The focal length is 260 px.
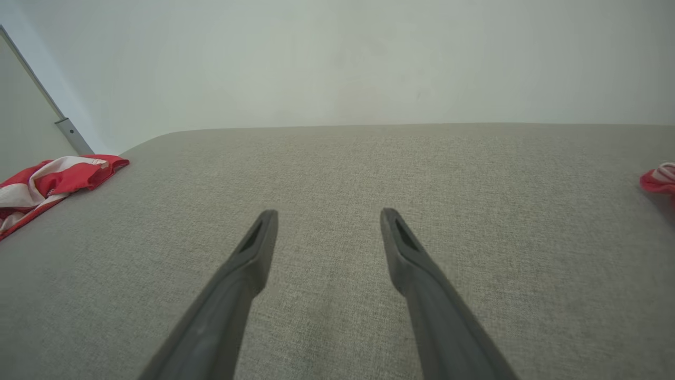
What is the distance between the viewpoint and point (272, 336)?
15.6cm

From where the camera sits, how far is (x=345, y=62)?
1.711 ft

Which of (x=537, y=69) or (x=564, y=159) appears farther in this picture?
(x=537, y=69)

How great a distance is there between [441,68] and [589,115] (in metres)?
0.271

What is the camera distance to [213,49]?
59.8cm

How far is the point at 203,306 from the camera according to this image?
0.064 meters

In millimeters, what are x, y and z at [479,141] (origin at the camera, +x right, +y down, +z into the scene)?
(167, -57, 299)

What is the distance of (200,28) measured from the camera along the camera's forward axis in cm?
57.9

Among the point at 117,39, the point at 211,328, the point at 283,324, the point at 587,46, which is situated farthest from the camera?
the point at 117,39

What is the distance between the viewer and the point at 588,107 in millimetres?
430

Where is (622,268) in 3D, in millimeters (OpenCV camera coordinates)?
(173, 48, 147)

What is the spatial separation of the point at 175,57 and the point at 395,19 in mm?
548

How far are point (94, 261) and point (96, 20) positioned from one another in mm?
780

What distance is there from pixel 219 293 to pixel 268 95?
2.028 feet

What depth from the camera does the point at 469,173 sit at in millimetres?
242

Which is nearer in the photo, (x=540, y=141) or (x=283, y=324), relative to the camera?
(x=283, y=324)

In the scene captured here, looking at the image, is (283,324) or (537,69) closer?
(283,324)

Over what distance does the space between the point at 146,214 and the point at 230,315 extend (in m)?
0.284

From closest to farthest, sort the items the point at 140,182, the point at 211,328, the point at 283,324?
the point at 211,328, the point at 283,324, the point at 140,182

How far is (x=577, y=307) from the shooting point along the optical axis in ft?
0.447

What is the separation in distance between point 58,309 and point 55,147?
929 millimetres

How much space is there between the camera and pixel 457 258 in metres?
0.172

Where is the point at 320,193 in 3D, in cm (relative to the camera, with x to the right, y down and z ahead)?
(-1.5, 0.4, 25.1)
